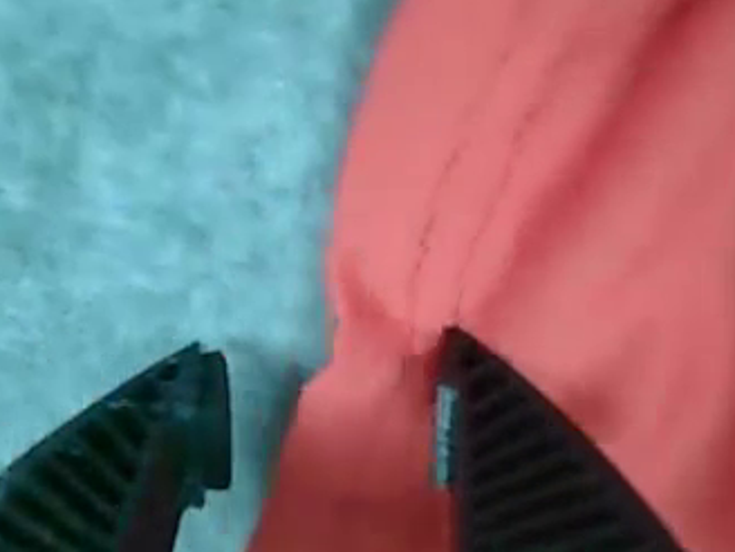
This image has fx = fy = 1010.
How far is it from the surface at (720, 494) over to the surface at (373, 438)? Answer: Approx. 0.04 m.
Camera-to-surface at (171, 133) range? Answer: Approx. 0.11 m.
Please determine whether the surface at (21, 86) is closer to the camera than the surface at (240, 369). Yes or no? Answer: Yes.
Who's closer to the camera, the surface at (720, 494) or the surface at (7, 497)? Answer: The surface at (7, 497).
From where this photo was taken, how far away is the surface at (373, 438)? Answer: Approx. 0.13 m.
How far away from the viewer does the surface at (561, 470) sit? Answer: Approx. 0.11 m.
